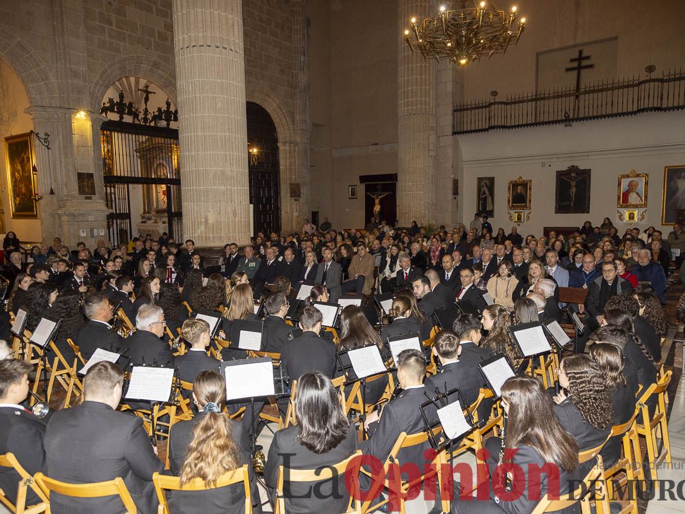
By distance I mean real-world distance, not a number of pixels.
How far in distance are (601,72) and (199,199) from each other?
16.2 m

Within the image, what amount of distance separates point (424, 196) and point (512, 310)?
11.4m

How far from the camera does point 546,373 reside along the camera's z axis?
561 cm

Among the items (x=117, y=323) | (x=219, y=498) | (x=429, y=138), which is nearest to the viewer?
(x=219, y=498)

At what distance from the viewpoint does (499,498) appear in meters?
2.70

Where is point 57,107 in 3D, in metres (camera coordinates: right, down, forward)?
(-8.65, -4.53, 14.32)

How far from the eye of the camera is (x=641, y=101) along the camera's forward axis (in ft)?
53.5

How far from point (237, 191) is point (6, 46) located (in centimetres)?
921

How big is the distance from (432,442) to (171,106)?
18.4 m

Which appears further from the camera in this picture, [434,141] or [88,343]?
[434,141]

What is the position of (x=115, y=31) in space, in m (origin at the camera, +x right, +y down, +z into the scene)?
(-7.64, -7.58, 15.85)

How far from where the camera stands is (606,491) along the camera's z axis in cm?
271

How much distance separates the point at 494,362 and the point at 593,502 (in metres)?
1.07

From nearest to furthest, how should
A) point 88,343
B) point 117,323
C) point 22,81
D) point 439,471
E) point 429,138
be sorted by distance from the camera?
point 439,471 → point 88,343 → point 117,323 → point 22,81 → point 429,138

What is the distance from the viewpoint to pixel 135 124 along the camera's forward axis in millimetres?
16969

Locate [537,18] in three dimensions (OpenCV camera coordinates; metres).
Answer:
(7.82, -9.53, 18.80)

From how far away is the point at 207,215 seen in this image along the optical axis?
10.4 meters

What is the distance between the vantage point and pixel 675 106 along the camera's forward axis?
15027 millimetres

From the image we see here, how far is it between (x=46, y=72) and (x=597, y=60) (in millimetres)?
19202

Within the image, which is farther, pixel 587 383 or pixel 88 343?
pixel 88 343

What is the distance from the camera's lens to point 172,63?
17.7 m

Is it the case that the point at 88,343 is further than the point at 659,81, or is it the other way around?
the point at 659,81

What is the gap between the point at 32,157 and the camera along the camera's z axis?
1562 centimetres
